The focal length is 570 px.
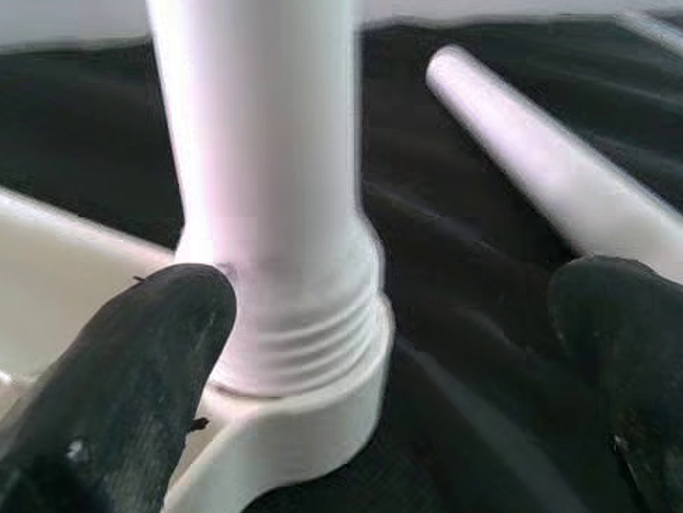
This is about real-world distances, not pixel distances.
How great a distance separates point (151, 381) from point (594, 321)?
0.214 feet

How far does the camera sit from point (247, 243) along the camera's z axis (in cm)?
11.6

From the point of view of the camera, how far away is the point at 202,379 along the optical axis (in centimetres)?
8.9

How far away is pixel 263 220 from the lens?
0.113 metres

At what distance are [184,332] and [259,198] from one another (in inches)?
1.52

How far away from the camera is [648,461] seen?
0.074m

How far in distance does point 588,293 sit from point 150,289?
0.225 ft

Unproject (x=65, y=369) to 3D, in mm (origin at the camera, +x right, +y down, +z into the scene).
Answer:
(-33, 13, 68)

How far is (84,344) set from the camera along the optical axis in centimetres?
7.2

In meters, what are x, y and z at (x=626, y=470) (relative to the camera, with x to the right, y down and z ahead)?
(0.050, 0.037, 0.100)

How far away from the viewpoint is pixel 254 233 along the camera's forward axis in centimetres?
11.5

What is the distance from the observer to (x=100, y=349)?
0.228 feet

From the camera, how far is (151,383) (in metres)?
0.070

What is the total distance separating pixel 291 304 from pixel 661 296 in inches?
2.88

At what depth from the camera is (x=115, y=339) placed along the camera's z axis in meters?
0.071

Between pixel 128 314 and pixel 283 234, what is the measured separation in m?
0.045

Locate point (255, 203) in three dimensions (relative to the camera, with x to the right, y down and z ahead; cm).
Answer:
(-1.7, -1.0, 11.1)
